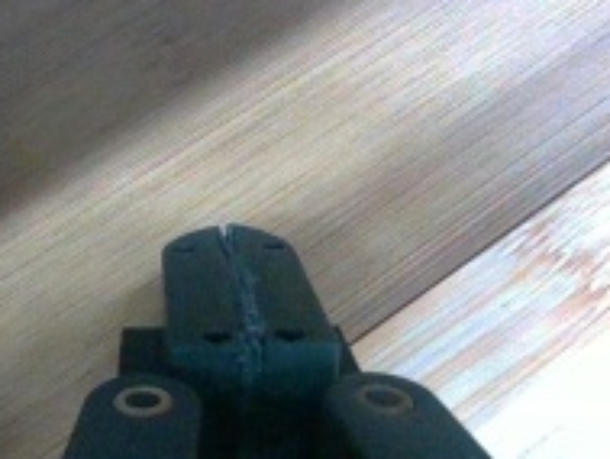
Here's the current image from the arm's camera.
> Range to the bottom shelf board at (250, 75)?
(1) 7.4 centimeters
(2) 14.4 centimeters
(2) 14.4 centimeters
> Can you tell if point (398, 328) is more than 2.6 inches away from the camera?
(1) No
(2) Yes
(2) Yes
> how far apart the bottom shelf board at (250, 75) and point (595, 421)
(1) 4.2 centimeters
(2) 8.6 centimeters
(2) 8.6 centimeters
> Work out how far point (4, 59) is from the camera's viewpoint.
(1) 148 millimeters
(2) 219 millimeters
(1) 148 millimeters
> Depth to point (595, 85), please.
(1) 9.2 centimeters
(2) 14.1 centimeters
(2) 14.1 centimeters
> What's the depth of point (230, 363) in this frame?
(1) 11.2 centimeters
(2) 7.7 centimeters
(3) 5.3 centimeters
(2) 7.7 centimeters
